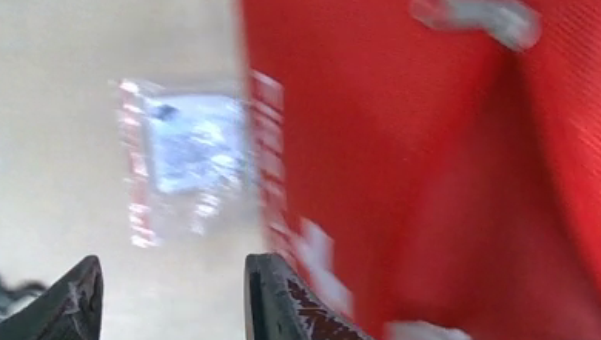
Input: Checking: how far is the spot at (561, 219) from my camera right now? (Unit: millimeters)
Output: It's 172 mm away.
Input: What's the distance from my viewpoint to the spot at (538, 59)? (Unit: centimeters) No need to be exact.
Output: The camera is 16 cm from the spot at (538, 59).
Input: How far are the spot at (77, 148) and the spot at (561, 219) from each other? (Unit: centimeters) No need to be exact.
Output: It's about 24 cm.
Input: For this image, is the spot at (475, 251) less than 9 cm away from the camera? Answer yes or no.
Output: No.
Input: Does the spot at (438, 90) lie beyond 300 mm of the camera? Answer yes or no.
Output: No.
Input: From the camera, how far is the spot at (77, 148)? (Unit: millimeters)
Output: 329 mm from the camera.
